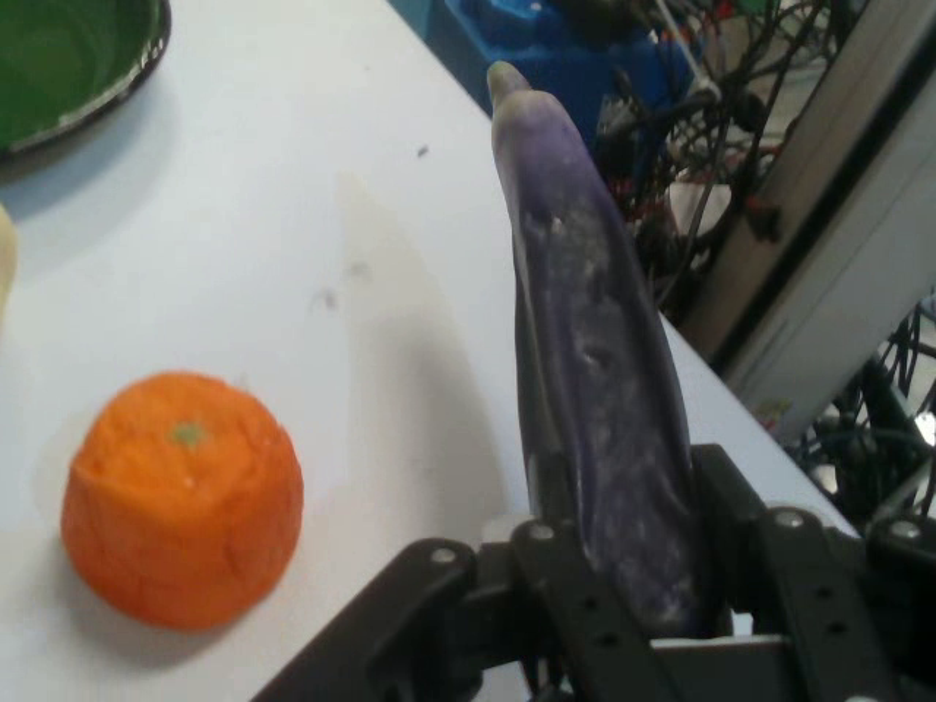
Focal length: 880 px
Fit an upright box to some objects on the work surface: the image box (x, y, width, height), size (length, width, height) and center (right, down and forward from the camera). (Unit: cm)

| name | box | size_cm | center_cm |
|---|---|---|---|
| orange fruit | [61, 373, 242, 257] | [5.4, 5.0, 5.0] | [-7.4, 4.4, 24.0] |

